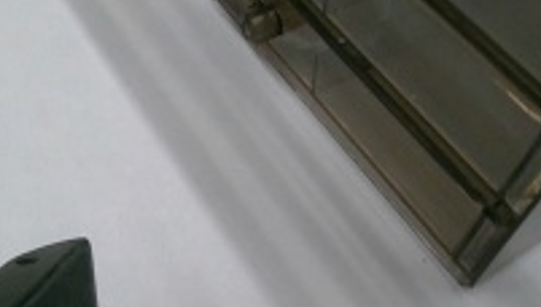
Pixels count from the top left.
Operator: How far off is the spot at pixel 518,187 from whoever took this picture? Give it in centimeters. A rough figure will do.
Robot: ~13 centimeters.
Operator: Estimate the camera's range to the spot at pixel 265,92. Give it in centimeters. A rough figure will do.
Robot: ~21 centimeters.
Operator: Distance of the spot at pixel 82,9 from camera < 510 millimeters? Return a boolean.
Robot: True
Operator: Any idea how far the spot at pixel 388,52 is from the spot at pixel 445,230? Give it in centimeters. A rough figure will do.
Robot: ~5 centimeters.
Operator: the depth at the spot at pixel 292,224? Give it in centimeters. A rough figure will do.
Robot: ~18 centimeters.
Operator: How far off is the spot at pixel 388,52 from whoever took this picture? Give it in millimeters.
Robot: ~153 millimeters.
